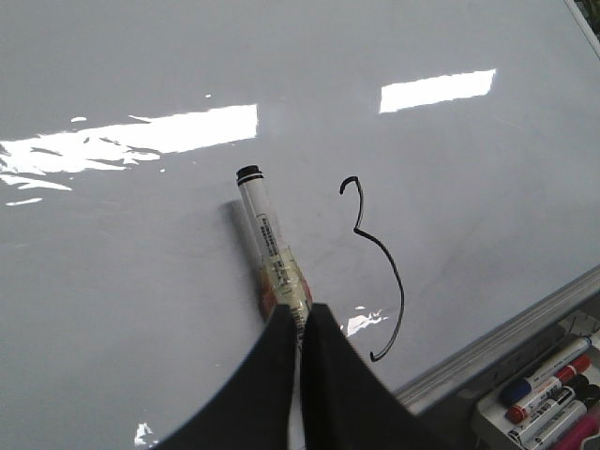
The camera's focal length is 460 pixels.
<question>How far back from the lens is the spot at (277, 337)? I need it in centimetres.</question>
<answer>9.3</answer>
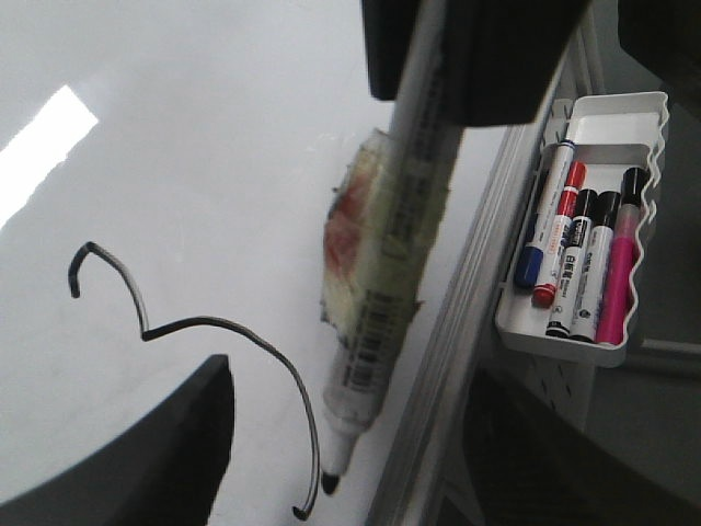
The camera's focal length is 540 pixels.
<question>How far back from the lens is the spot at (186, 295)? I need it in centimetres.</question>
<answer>19.7</answer>
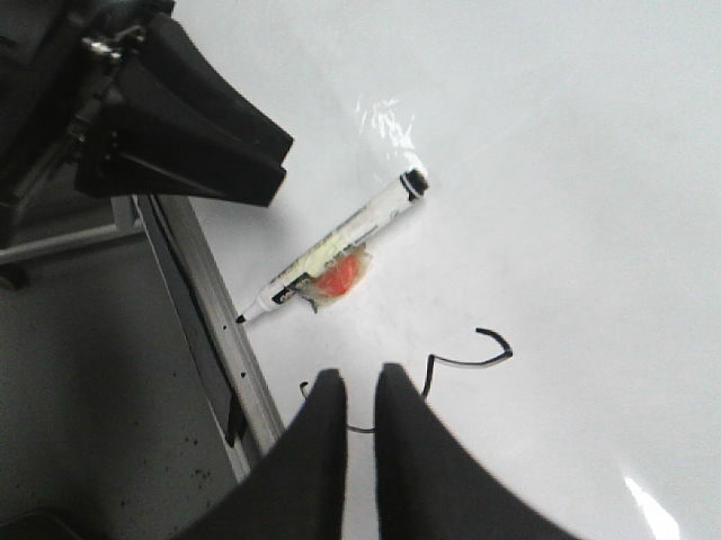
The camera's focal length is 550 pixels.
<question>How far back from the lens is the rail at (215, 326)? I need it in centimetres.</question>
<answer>34.9</answer>
